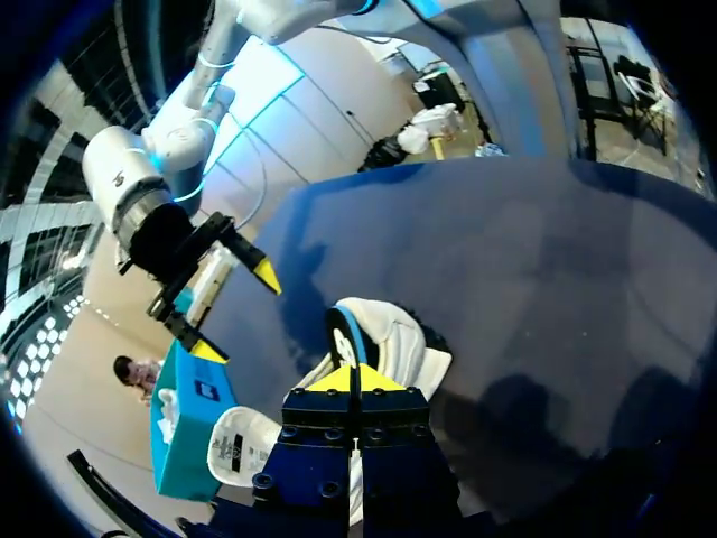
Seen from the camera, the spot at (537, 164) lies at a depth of 10 inches.
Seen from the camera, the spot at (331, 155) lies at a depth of 84 inches.
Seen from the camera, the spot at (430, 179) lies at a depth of 16 inches.
